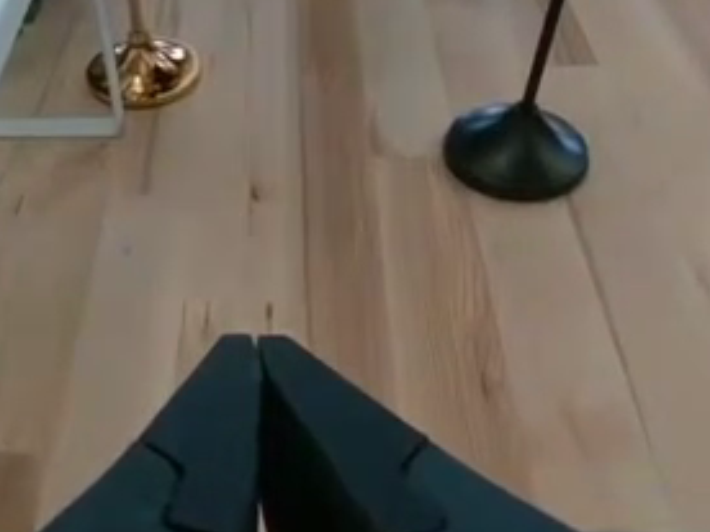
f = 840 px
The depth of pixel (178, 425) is 77 mm.
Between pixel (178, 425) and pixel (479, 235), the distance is 339 mm.
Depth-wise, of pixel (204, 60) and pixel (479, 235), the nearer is pixel (479, 235).
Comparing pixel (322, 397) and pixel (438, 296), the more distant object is pixel (438, 296).
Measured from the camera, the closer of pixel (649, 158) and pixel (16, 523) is pixel (16, 523).
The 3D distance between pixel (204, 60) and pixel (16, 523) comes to 304 mm.
